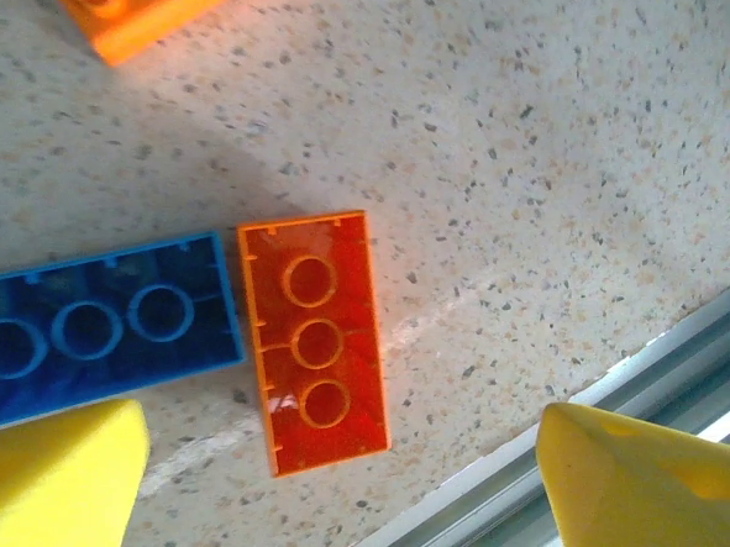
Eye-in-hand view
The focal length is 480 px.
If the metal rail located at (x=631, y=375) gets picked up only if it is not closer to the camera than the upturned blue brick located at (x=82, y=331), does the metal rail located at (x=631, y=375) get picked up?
Yes

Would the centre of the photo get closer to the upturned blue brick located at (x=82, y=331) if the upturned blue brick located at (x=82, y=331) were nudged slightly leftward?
No

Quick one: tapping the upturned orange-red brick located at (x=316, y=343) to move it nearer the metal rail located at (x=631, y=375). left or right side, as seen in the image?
Left

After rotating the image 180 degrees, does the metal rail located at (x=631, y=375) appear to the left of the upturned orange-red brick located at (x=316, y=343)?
Yes

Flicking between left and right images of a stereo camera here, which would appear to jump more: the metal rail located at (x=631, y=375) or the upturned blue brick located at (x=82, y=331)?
The upturned blue brick

